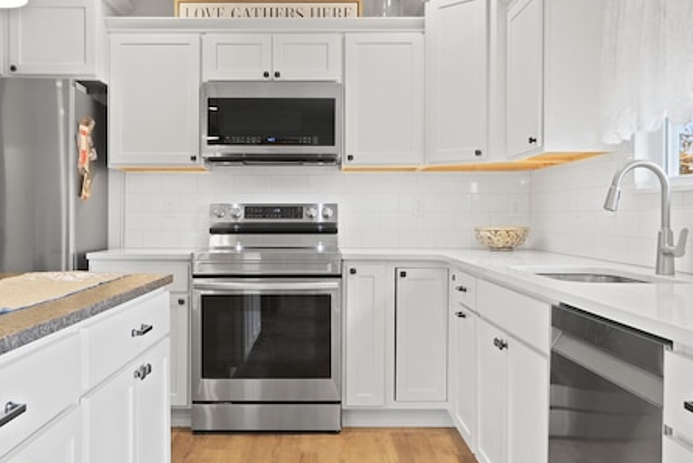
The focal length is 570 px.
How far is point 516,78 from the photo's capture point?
112 inches

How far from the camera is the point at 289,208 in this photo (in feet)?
11.6

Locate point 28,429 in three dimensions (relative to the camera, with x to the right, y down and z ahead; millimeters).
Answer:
(-610, 380, 1066)

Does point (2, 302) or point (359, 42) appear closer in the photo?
point (2, 302)

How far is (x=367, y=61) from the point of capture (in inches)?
129

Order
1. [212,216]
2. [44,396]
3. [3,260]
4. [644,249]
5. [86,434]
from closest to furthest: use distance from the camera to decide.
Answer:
[44,396]
[86,434]
[644,249]
[3,260]
[212,216]

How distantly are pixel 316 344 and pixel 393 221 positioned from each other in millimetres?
1001

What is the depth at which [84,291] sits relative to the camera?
1516 mm

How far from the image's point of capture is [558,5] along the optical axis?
8.25 ft

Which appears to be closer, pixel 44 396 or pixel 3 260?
pixel 44 396

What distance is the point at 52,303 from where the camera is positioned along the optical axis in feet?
4.32

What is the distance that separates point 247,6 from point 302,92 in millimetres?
677

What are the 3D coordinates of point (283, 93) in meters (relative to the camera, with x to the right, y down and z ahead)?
(-0.37, -0.79, 3.24)

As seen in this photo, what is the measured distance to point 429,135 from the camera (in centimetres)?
329

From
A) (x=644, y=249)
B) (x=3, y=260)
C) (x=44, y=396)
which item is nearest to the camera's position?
(x=44, y=396)

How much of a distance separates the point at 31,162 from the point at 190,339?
1254 millimetres

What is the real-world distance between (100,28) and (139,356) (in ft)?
7.36

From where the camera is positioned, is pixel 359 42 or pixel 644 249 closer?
pixel 644 249

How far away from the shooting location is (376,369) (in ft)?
10.2

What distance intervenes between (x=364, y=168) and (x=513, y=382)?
5.46 ft

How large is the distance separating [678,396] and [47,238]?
2.84 meters

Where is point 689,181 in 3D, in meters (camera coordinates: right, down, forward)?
(1.27, -0.19, 2.20)

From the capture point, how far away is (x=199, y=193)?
3.56 metres
